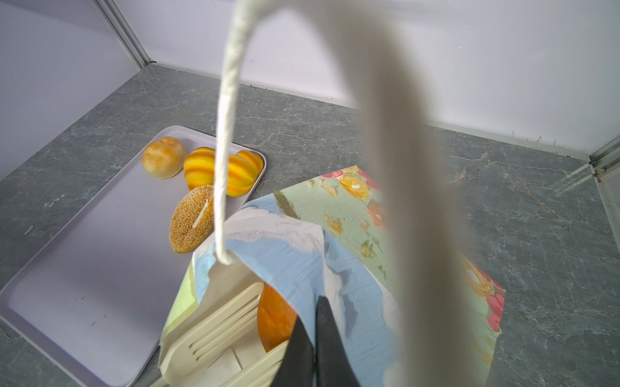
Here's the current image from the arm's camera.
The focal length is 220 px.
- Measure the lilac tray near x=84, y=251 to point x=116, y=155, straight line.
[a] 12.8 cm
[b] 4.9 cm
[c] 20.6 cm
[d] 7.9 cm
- [c] 20.6 cm
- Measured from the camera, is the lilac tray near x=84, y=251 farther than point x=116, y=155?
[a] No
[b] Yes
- [a] No
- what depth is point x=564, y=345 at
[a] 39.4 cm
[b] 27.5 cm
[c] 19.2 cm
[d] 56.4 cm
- [b] 27.5 cm
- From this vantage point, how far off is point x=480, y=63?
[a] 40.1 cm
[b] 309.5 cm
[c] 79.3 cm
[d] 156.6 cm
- [a] 40.1 cm
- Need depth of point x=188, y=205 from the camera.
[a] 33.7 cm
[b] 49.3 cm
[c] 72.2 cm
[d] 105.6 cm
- [a] 33.7 cm
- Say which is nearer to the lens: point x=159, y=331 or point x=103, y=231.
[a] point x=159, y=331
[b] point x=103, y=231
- [a] point x=159, y=331
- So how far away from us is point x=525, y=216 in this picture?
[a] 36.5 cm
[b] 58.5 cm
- [a] 36.5 cm
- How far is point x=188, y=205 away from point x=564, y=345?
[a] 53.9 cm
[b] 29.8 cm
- [a] 53.9 cm
